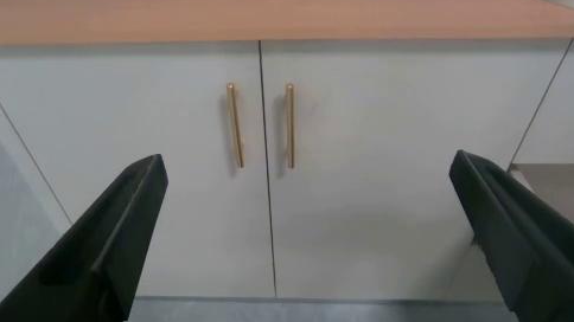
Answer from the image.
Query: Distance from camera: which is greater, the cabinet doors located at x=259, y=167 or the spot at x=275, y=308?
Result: The spot at x=275, y=308
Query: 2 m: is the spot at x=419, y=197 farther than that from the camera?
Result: No
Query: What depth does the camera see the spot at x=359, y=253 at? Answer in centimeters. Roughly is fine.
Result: 85 cm
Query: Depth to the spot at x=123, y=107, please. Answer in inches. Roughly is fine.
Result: 23 in
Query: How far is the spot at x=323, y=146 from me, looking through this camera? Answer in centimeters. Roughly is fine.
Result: 64 cm
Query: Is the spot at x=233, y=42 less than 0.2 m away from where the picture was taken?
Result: No
